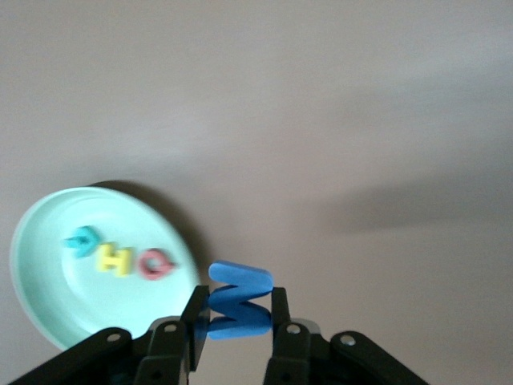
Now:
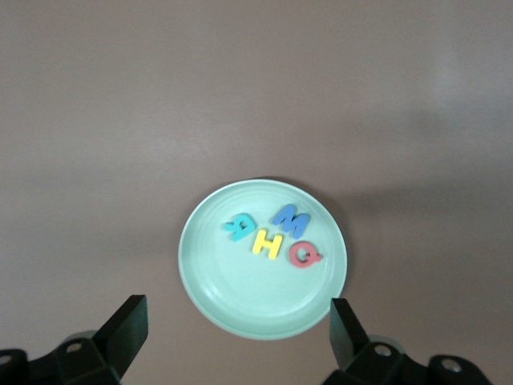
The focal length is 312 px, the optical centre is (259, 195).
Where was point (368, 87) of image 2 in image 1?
[195, 62]
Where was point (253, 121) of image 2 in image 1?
[75, 117]
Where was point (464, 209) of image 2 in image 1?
[334, 205]
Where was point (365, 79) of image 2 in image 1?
[191, 52]
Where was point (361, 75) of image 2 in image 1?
[185, 48]
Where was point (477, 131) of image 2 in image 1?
[335, 106]
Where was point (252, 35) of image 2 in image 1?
[54, 11]
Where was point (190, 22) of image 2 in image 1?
out of view
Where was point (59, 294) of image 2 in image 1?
out of view
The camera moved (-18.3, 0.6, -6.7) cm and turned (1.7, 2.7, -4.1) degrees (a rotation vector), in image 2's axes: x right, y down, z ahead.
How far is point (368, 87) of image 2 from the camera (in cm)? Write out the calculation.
In image 1: (195, 62)
Lens distortion: small
Corrected for the turn = (195, 62) rotated by (-1.7, -2.7, 4.1) degrees = (190, 67)
Parallax in x = 190 - 368 = -178 px
Pixels from centre = 190 - 259 = -69 px
Depth = (focal length × move right - pixels from centre × move ahead) / parallax = (312 × (-18.3) - (-69) × (-6.7)) / (-178) = (-5709.6 - 462.3) / (-178) = -6171.9 / (-178) = 34.7 cm
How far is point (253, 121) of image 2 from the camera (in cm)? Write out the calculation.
In image 1: (75, 117)
Lens distortion: small
Corrected for the turn = (75, 117) rotated by (-1.7, -2.7, 4.1) degrees = (62, 111)
Parallax in x = 62 - 253 = -191 px
Pixels from centre = 62 - 259 = -197 px
Depth = (focal length × move right - pixels from centre × move ahead) / parallax = (312 × (-18.3) - (-197) × (-6.7)) / (-191) = (-5709.6 - 1319.9) / (-191) = -7029.5 / (-191) = 36.8 cm
